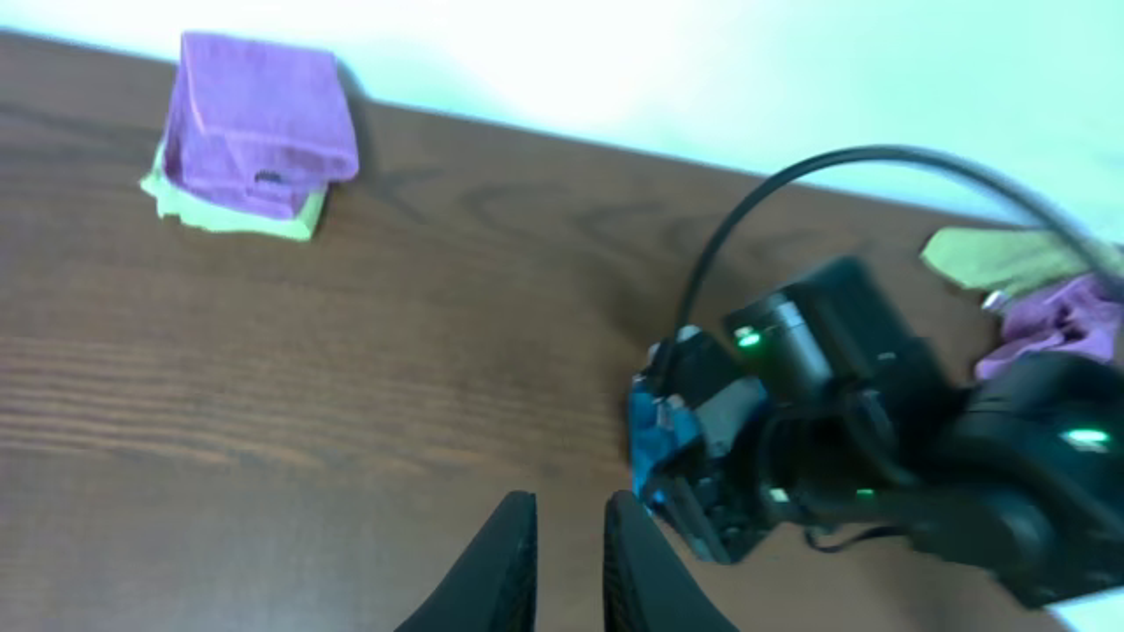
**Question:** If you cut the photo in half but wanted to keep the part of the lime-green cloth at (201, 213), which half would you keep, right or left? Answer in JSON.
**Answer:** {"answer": "left"}

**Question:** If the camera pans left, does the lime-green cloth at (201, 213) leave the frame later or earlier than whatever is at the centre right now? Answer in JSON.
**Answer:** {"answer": "later"}

